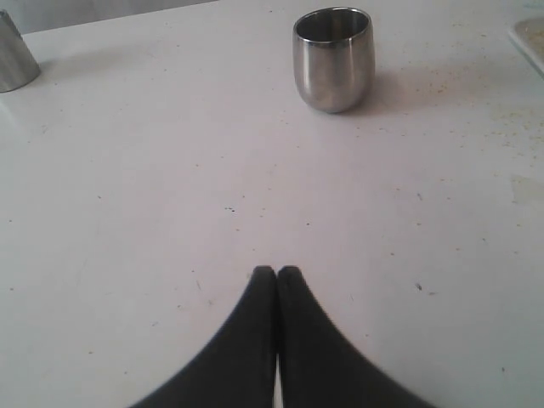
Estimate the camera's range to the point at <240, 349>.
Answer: The point at <240, 349> sits about 3.1 in away.
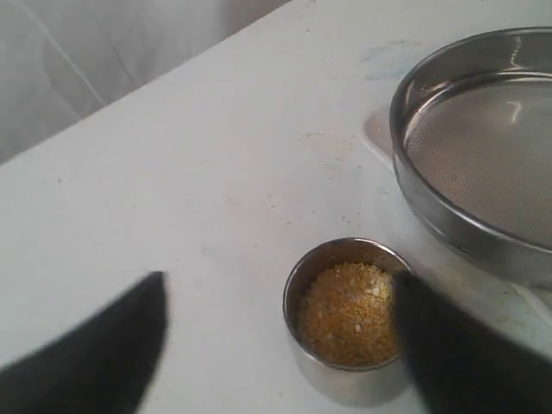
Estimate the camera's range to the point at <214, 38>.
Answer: The point at <214, 38> sits about 22.0 in away.
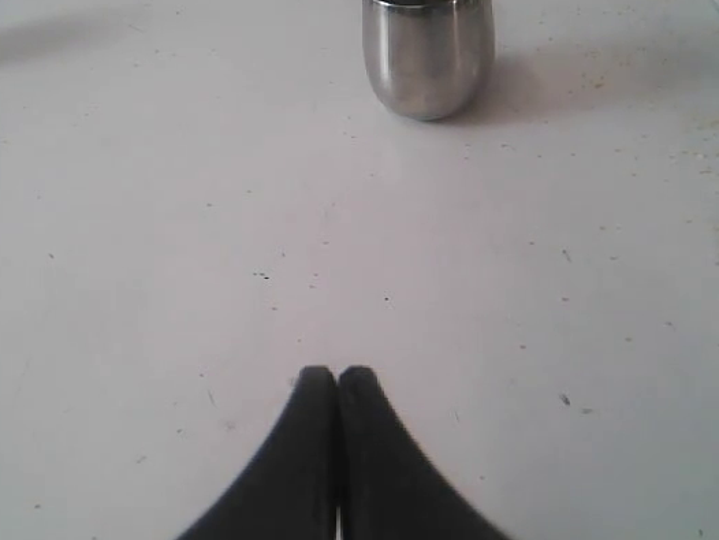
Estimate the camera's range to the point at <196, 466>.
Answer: The point at <196, 466> sits about 11.1 in away.
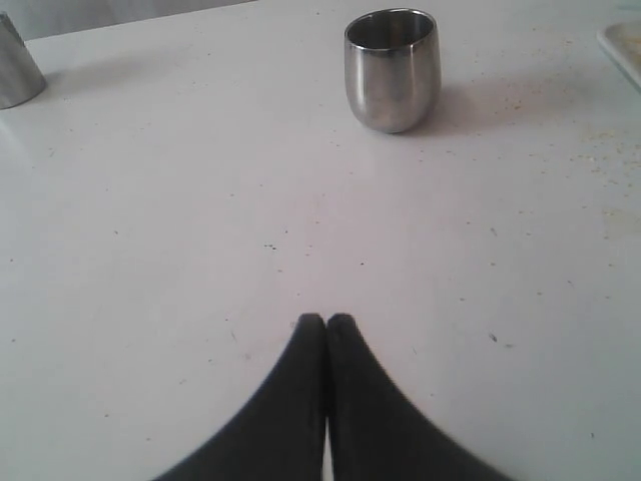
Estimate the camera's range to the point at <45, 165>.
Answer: The point at <45, 165> sits about 19.7 in away.
